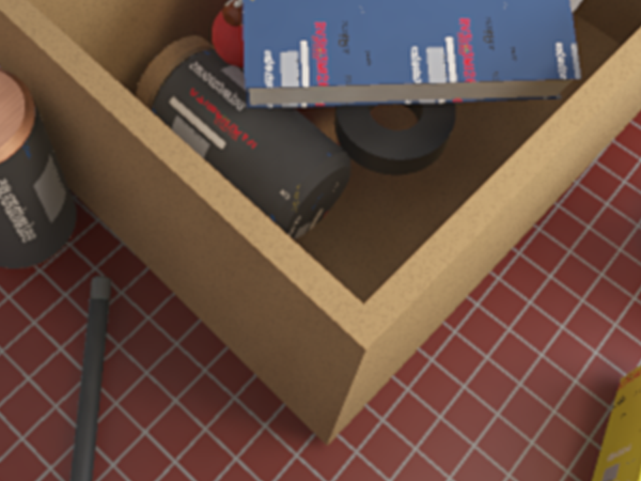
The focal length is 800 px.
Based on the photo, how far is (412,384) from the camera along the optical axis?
1.557 ft

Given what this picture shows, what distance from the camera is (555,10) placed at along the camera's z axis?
424 mm

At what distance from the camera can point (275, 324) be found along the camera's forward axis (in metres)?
0.369

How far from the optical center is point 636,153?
55.8 centimetres

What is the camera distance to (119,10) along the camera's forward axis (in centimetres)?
45.5

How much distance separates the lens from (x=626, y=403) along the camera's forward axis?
0.457 meters

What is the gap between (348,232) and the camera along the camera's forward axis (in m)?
0.510

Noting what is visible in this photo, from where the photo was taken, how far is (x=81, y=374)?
1.483ft
